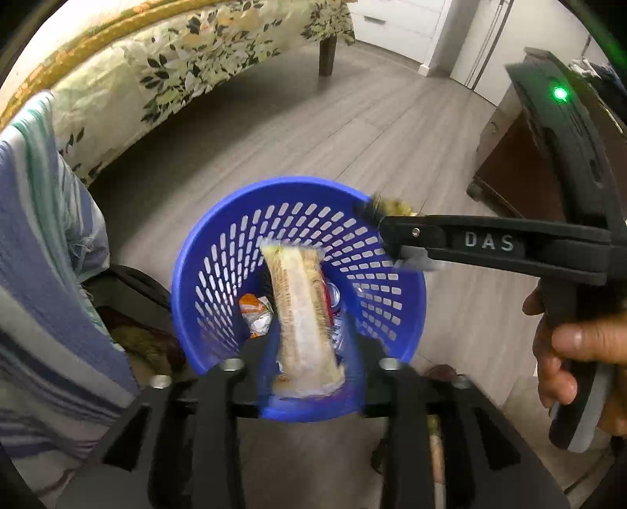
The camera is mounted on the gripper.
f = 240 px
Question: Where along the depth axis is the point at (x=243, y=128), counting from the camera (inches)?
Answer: 26.2 inches

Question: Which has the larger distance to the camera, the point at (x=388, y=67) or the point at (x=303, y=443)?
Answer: the point at (x=388, y=67)

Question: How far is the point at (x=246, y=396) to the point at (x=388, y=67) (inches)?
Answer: 64.0 inches

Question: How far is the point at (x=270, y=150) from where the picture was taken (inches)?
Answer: 24.8 inches

